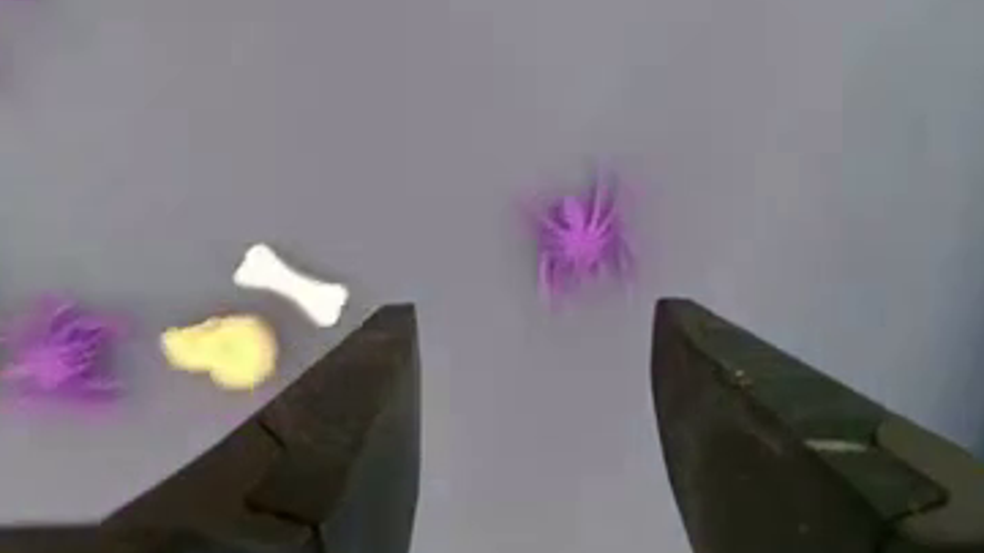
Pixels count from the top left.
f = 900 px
Hand placement for shoving the white bone toward the gripper: right or left side of it, from the camera's view?

left

If you cut the photo in half but wanted to keep the white bone, which half would you keep, right or left?

left

